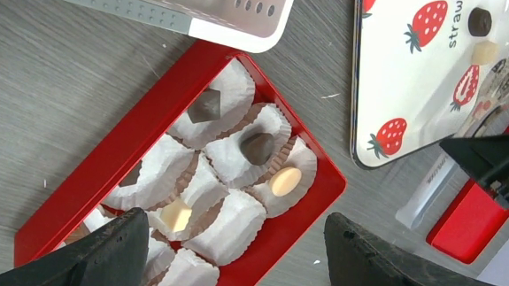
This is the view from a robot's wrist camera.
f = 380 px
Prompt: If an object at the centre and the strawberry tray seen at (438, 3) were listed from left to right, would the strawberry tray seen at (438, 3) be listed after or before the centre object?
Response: after

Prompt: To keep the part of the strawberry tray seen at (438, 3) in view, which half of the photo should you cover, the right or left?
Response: left

